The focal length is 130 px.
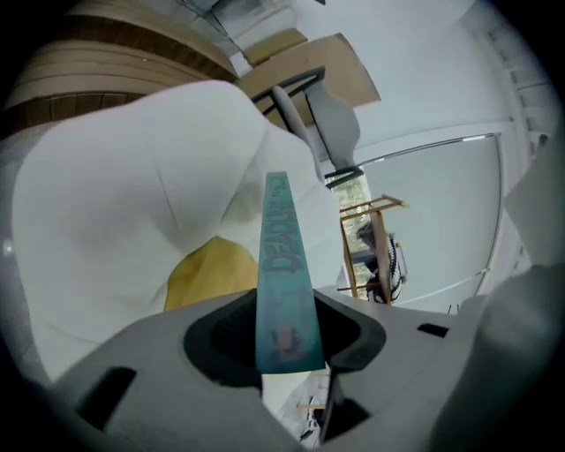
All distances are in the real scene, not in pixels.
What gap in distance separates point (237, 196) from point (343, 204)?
3.737 feet

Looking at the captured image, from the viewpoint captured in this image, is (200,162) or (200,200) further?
(200,200)

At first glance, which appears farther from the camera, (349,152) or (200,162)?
(349,152)

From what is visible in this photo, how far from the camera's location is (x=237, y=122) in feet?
0.576

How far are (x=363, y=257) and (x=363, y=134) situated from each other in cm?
107.9

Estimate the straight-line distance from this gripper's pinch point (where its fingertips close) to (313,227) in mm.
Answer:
387

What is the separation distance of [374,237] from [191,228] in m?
1.012

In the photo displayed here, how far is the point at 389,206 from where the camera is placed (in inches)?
21.23

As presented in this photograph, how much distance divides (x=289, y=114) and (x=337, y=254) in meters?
0.576

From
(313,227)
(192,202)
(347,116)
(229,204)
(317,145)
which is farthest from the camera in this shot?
(317,145)

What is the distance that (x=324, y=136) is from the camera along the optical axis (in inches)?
27.16

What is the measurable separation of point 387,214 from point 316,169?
0.952 metres

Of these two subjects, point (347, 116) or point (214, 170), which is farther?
point (347, 116)

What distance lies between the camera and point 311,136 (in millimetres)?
782

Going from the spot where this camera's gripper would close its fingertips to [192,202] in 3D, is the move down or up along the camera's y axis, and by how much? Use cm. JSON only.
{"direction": "up", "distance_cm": 8.5}

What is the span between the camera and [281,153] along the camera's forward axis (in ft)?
0.954

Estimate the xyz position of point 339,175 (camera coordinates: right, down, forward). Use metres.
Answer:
(0.299, -0.265, 0.649)

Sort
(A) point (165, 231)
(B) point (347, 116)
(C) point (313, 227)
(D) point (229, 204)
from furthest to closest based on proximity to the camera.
(B) point (347, 116) > (C) point (313, 227) > (D) point (229, 204) > (A) point (165, 231)

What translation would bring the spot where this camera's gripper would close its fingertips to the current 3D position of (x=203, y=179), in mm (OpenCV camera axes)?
(-120, -118, 57)

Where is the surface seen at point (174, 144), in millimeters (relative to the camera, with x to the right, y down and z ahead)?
(-125, -93, 114)

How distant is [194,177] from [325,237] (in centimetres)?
47.6

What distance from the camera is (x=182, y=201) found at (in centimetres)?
15.0

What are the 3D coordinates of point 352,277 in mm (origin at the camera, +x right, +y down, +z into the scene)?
(415, 311, 709)

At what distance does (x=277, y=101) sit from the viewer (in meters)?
0.341

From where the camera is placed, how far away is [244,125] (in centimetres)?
18.9

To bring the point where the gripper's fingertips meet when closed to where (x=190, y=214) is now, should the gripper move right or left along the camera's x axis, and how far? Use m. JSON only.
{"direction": "left", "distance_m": 0.140}

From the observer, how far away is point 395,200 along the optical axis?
539mm
